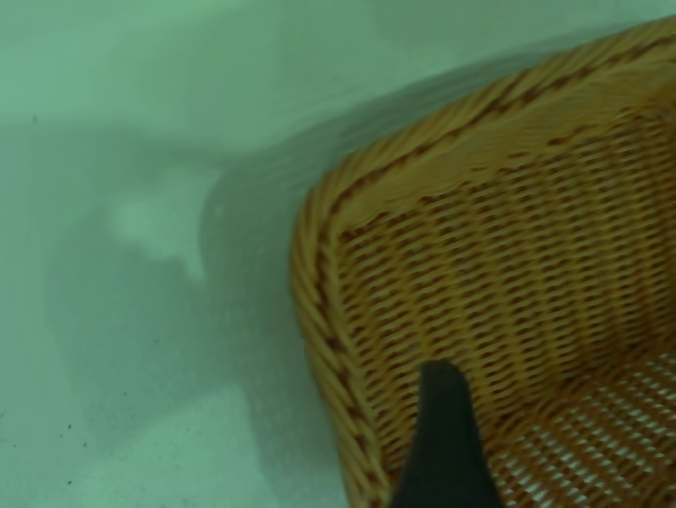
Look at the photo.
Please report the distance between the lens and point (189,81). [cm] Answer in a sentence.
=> In camera coordinates, point (189,81) has a depth of 27.1 cm.
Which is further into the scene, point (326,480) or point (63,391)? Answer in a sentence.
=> Comparing point (63,391) and point (326,480), the more distant object is point (326,480).
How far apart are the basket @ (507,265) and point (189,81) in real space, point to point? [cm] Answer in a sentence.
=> In the real scene, the basket @ (507,265) and point (189,81) are separated by 17.5 cm, point to point.
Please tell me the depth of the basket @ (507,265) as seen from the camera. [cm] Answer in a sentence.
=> The range from the camera to the basket @ (507,265) is 32.8 cm.
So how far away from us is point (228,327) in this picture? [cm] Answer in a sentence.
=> Measured from the camera, point (228,327) is 28.8 cm away.
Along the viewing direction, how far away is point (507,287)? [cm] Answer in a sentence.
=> The estimated depth of point (507,287) from the camera is 32.8 cm.
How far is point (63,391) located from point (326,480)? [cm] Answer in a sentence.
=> Measured in 3D, the distance from point (63,391) to point (326,480) is 12.7 cm.
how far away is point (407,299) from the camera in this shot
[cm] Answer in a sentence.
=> The distance between the lens and point (407,299) is 30.7 cm.
